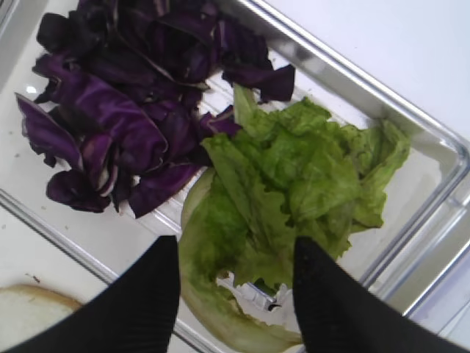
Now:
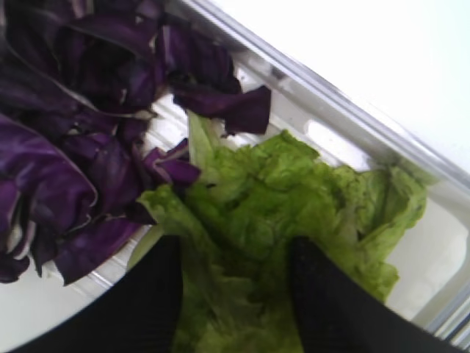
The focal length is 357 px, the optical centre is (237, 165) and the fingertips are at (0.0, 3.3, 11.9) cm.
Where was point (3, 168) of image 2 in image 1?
[101, 124]
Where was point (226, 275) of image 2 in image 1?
[266, 191]
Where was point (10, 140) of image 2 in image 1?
[109, 102]
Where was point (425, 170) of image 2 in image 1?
[408, 122]
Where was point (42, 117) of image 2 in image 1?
[127, 88]
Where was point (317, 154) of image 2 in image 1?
[329, 114]
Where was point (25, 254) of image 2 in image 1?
[109, 191]
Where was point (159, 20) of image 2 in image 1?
[217, 16]
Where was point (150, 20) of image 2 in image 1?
[211, 17]
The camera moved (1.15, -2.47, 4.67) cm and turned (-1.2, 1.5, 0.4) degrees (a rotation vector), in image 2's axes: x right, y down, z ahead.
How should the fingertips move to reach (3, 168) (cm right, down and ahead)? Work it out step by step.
Match in image 1: (101, 124)
Lens distortion: small
With the camera's turn undone = (101, 124) rotated by (1.2, -1.5, -0.4) degrees = (89, 117)
Shift in x = 89 - 3 = 86 px
Pixels from centre = 89 - 237 = -148 px
Depth = (focal length * move right - pixels from centre * move ahead) / shift = (357 * 1.15 - (-148) * 4.67) / 86 = (410.55 - (-691.16)) / 86 = 1101.71 / 86 = 12.8 cm
Right of the camera = (x - centre x) * depth / focal length = (3 - 237) * 12.8 / 357 = -8.4 cm
Down from the camera = (y - centre y) * depth / focal length = (168 - 165) * 12.8 / 357 = 0.1 cm
From the fingertips = (right, down, depth) - fingertips = (-8.4, 0.1, 12.8) - (0.0, 3.3, 11.9) = (-8.4, -3.2, 0.9) cm
Would closing now pinch that exact spot? no
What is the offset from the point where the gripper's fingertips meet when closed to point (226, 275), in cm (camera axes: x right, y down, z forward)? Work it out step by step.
Match in image 1: (266, 191)
Lens distortion: small
With the camera's turn undone = (266, 191) rotated by (1.2, -1.5, -0.4) degrees = (257, 183)
Shift in y = 183 - 275 = -92 px
Pixels from centre = 183 - 165 = 18 px
Depth = (focal length * move down - pixels from centre * move ahead) / shift = (357 * (-2.47) - 18 * 4.67) / (-92) = (-881.79 - 84.06) / (-92) = -965.85 / (-92) = 10.5 cm
Right of the camera = (x - centre x) * depth / focal length = (226 - 237) * 10.5 / 357 = -0.3 cm
Down from the camera = (y - centre y) * depth / focal length = (275 - 165) * 10.5 / 357 = 3.2 cm
From the fingertips = (right, down, depth) - fingertips = (-0.3, 3.2, 10.5) - (0.0, 3.3, 11.9) = (-0.3, -0.1, -1.4) cm
Would closing now pinch that exact spot? yes
